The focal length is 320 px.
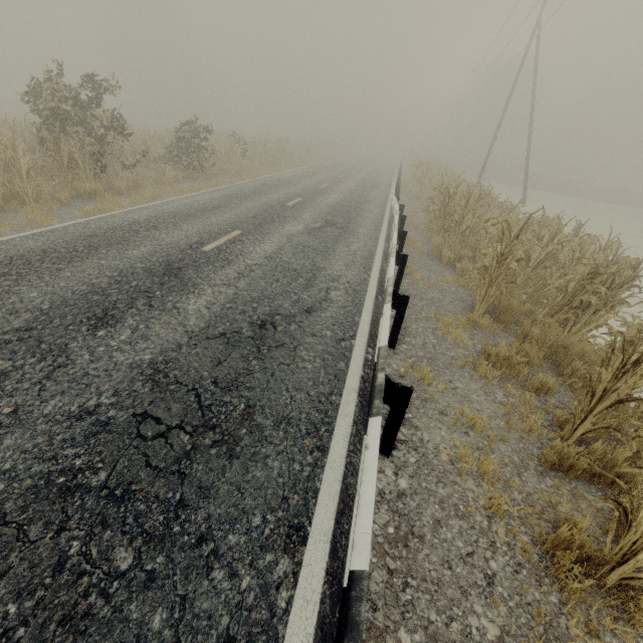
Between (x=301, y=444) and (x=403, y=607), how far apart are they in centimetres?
139

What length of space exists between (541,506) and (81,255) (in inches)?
301

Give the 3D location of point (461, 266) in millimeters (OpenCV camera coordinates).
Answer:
(3692, -1442, 8469)

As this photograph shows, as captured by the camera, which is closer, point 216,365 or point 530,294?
point 216,365

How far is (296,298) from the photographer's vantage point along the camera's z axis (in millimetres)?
5566

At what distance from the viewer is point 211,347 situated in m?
4.06

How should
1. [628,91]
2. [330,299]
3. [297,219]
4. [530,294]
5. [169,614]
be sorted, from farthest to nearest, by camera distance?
[628,91]
[297,219]
[530,294]
[330,299]
[169,614]

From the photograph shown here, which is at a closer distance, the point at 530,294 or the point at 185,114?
the point at 530,294

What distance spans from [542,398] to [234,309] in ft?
14.9

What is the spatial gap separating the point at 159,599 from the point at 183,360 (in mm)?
2289

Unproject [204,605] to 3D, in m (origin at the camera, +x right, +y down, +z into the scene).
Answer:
(-0.71, 1.73, 1.96)

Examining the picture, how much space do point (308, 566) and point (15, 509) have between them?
2.06m

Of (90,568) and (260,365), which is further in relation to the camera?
(260,365)

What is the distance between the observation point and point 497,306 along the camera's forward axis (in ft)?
22.6

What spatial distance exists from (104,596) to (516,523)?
317cm

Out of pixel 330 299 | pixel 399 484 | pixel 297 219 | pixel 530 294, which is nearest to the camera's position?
pixel 399 484

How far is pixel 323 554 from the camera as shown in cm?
231

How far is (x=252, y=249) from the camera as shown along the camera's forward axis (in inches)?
286

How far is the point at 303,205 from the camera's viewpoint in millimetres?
12219

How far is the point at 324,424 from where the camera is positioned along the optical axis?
3.32 m

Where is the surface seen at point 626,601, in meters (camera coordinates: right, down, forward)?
(2.28, 2.09, 2.40)

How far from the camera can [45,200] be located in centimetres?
927
